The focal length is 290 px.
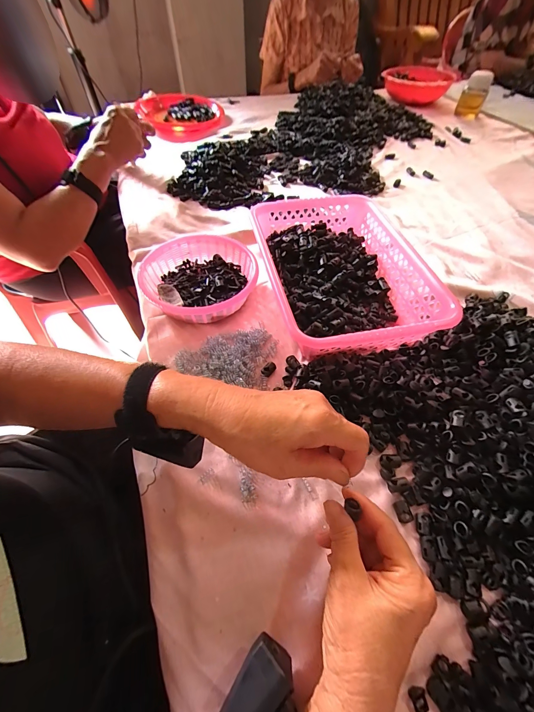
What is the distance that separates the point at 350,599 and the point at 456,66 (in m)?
2.091

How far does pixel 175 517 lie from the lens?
0.290 meters

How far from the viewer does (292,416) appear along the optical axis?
219 mm

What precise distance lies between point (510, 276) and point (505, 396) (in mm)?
297

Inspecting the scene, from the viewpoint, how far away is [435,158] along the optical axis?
2.579ft

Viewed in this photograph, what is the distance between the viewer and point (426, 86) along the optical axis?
3.239 ft

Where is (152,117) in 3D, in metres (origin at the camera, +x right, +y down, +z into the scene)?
(-0.336, -0.699, 0.857)

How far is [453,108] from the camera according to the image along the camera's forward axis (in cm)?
99.9

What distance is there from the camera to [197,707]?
21.8 centimetres

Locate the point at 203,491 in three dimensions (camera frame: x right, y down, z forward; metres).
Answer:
(-0.065, 0.138, 0.299)

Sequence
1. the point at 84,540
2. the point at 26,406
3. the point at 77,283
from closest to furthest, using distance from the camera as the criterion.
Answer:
the point at 26,406 → the point at 84,540 → the point at 77,283

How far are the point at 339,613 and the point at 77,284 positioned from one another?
2.412 ft

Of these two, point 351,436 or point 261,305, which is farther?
point 261,305

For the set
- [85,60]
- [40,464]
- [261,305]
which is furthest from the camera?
[85,60]

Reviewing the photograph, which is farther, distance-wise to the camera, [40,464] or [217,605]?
[40,464]

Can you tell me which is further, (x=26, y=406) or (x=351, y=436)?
(x=26, y=406)

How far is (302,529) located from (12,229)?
0.612m

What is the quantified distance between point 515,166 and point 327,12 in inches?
37.10

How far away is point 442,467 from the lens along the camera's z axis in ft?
0.985

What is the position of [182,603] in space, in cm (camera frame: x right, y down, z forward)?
(-7.2, 21.2, 25.1)

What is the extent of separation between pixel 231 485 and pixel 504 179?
0.925m

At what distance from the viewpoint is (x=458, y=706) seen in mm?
214

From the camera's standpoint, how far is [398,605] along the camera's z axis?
0.192 m
